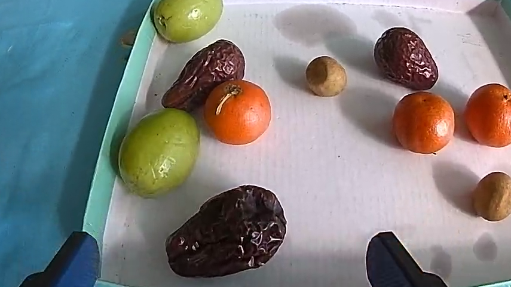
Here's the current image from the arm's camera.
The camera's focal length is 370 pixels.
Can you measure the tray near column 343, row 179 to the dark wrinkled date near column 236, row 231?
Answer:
Around 7.2 cm.
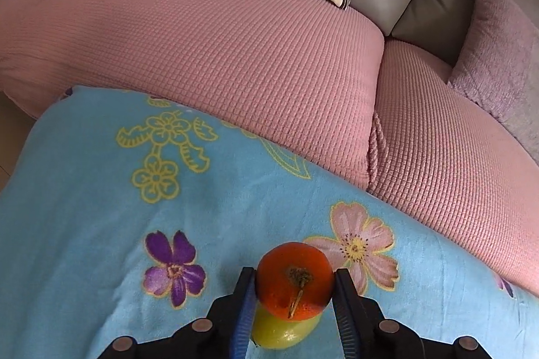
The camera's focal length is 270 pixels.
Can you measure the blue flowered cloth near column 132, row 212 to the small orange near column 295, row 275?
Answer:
Around 12.7 cm.
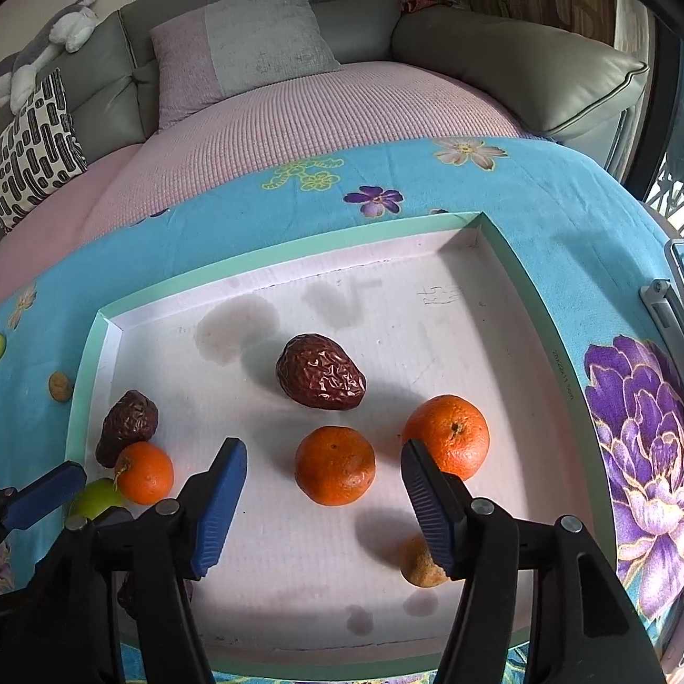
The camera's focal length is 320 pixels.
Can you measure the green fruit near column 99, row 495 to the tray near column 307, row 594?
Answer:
Around 12.7 cm.
